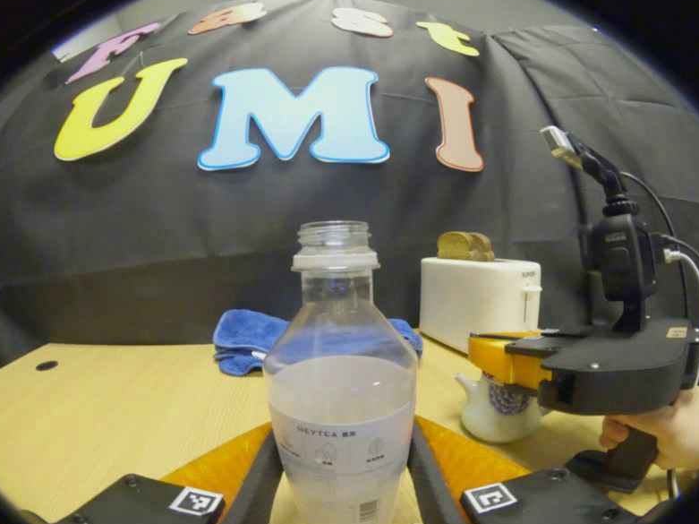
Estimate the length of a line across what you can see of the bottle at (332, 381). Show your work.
Physical size: about 5.5 cm
Edges: (268, 378), (415, 387)
Size in pixels = sqrt((415 - 268)^2 + (387 - 378)^2) = 147 px
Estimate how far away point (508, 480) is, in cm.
6.3
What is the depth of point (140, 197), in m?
0.43
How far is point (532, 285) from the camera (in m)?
0.37
